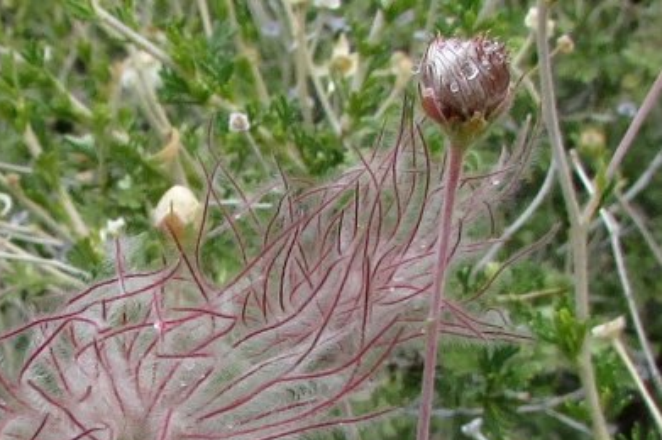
Operator: depth from camera for the wispy plume at pixel (x=212, y=373)
Measure in inches.
Robot: Approximately 9.4 inches.
Operator: depth from camera for the spot at (x=31, y=420)
Measure in inches.
Robot: Approximately 9.6 inches.
Operator: depth from camera for the dried seed capsule at pixel (x=464, y=83)
Measure in inches.
Robot: Approximately 8.5 inches.
Operator: depth from camera for the spot at (x=413, y=300)
Measure in inches.
Robot: Approximately 9.7 inches.
Operator: depth from camera for the spot at (x=405, y=317)
Measure in inches.
Robot: Approximately 9.7 inches.
